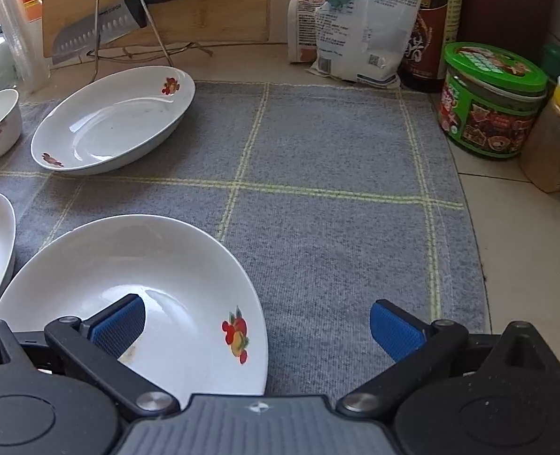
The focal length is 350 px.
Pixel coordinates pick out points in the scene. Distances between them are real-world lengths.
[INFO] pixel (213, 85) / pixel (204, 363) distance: 308 mm
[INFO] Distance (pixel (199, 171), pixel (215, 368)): 164 mm
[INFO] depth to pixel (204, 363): 174 mm
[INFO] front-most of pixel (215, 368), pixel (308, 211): pixel (215, 368)
